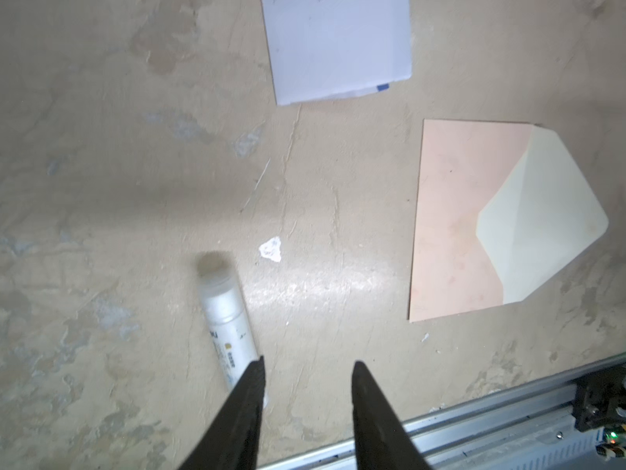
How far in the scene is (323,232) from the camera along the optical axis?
0.656ft

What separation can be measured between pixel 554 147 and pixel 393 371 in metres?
0.25

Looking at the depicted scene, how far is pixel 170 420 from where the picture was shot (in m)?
0.20

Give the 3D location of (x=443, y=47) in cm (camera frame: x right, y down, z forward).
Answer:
(9.9, -13.3, 19.9)

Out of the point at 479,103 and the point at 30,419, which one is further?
the point at 479,103

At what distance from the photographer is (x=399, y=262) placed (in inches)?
8.90

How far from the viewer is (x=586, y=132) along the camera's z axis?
26.0 centimetres

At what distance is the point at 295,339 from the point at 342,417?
3.58 inches

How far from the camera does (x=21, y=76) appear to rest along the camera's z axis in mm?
132

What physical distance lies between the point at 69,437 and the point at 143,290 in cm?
10.8

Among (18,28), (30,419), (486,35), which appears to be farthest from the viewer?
(486,35)

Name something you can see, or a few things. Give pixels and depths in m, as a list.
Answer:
- white tube (226, 322): 0.166 m

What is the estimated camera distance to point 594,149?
26.8 cm

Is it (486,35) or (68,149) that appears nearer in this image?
(68,149)

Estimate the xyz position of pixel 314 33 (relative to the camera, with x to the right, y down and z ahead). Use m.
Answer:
(0.001, -0.118, 0.162)

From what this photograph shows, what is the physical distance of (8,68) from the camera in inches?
5.12

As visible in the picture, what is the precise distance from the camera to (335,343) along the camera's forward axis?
0.734ft

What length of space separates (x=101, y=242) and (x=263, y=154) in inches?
4.42
